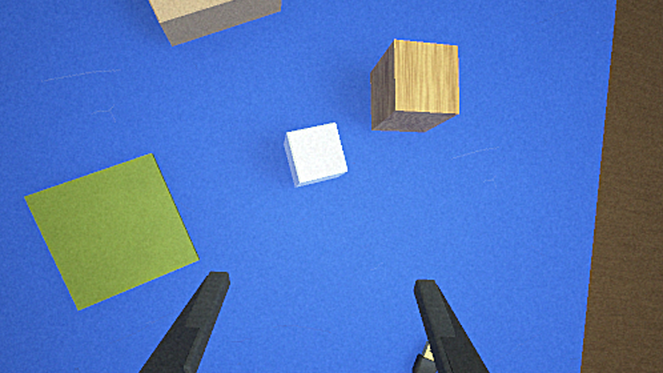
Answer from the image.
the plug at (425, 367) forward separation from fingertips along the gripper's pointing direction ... 5 cm
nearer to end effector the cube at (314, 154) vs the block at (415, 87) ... The cube
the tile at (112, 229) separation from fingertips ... 16 cm
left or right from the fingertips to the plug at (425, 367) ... Right
